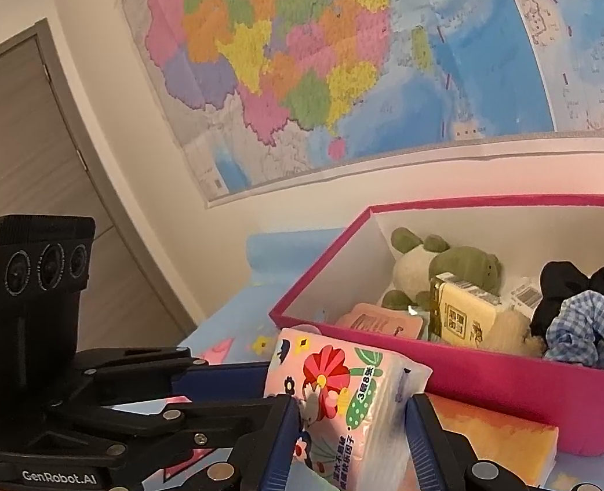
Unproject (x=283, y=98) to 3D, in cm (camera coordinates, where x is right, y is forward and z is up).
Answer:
(-3.2, 48.2, 21.2)

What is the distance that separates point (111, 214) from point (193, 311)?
579 mm

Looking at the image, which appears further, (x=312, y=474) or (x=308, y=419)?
(x=312, y=474)

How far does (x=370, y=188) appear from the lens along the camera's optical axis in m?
0.461

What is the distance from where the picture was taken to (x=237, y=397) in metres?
0.165

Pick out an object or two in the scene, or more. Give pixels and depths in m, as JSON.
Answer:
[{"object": "open pink box", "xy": [524, 391], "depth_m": 0.149}, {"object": "map", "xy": [408, 48], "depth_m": 0.311}, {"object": "orange tissue pack", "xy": [495, 437], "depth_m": 0.148}, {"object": "blue checked scrunchie", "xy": [593, 333], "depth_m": 0.166}, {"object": "pink flowered tissue pack", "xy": [351, 404], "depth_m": 0.107}]

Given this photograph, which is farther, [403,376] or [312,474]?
[312,474]

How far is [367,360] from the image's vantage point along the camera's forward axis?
0.111 m

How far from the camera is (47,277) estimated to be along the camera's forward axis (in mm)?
137

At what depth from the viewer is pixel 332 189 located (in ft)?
1.692

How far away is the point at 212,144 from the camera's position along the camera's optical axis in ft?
2.306

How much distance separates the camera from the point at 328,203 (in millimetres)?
542

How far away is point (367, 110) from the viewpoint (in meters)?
0.393

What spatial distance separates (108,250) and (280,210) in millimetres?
1074

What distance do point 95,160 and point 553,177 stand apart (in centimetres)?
158.4

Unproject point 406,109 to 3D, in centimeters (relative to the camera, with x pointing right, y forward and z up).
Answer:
(10.6, 35.5, 15.0)

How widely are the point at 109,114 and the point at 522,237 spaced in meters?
1.385
